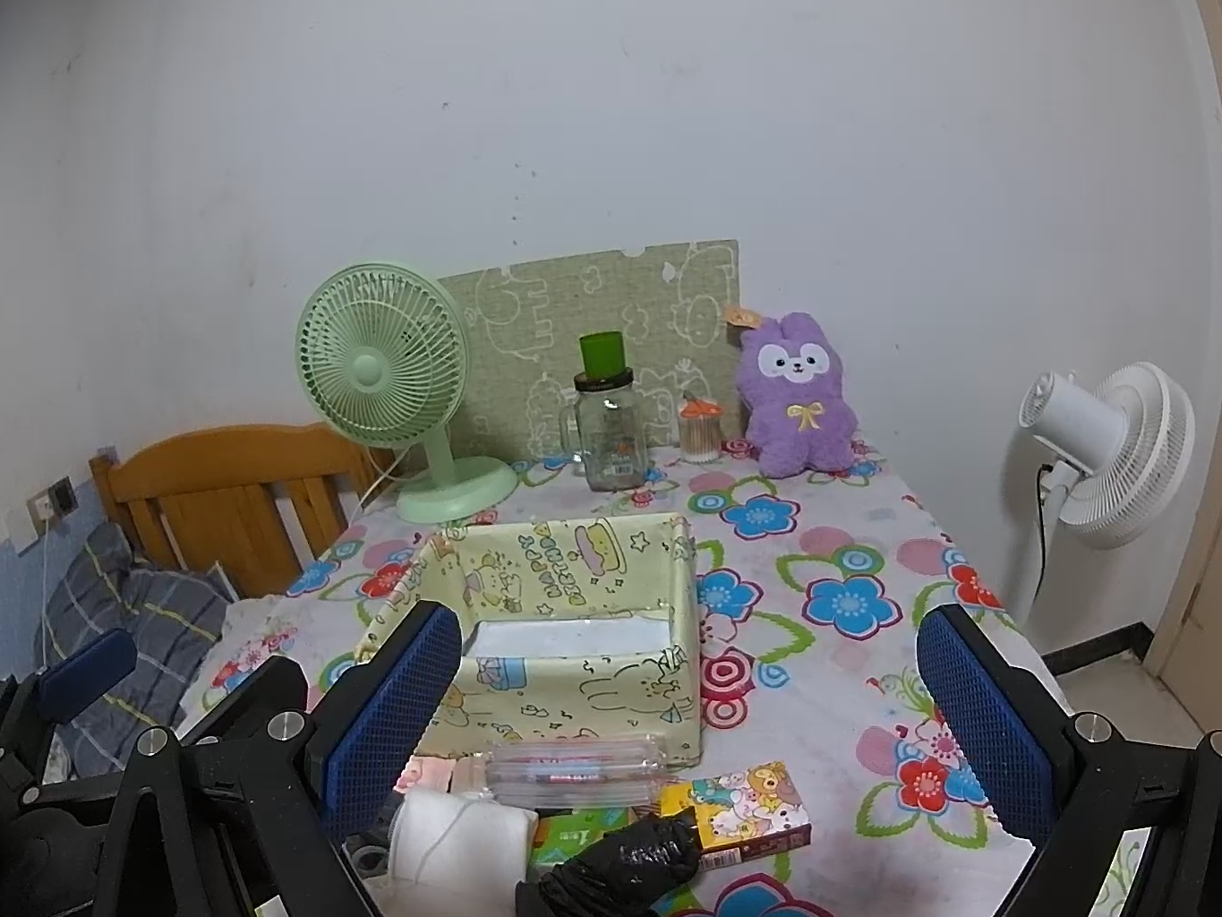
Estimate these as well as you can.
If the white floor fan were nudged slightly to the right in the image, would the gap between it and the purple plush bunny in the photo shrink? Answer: No.
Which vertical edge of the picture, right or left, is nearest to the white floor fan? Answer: Right.
